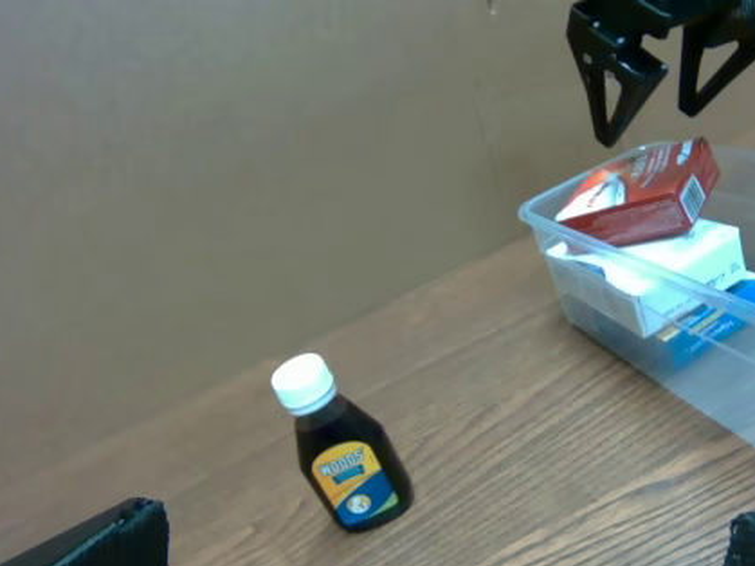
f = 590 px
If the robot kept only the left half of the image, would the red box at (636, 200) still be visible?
no
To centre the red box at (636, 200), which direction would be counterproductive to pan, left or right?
left
